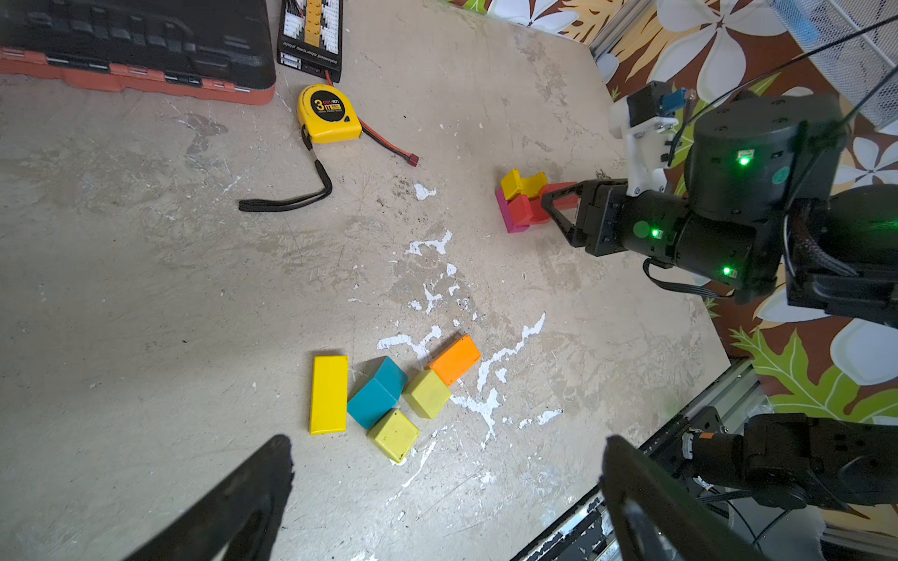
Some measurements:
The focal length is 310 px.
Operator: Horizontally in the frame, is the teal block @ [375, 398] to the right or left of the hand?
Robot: Left
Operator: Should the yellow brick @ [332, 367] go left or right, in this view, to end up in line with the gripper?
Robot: Right
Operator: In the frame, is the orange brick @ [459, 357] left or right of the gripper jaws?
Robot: Right
